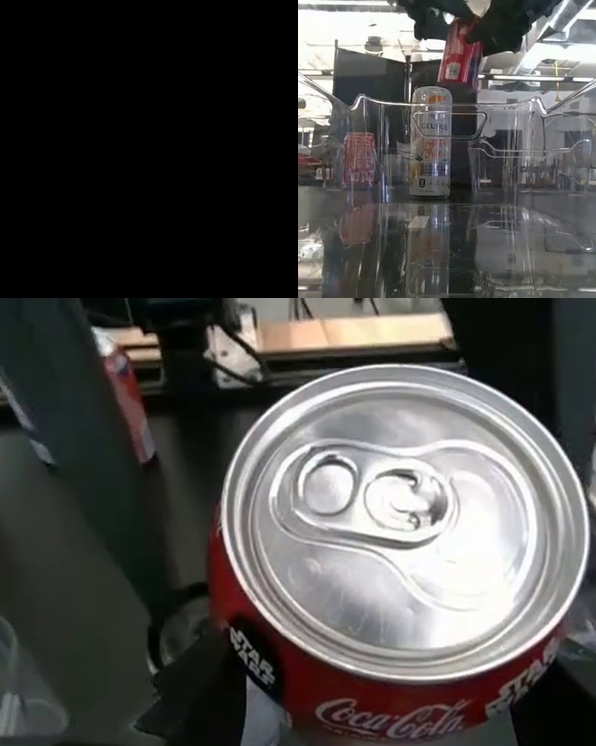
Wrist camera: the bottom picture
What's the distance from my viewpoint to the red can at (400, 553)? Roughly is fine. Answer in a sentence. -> From the lens, the red can at (400, 553) is about 7 centimeters away.
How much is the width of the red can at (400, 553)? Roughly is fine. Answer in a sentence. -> The red can at (400, 553) is approximately 6 centimeters in width.
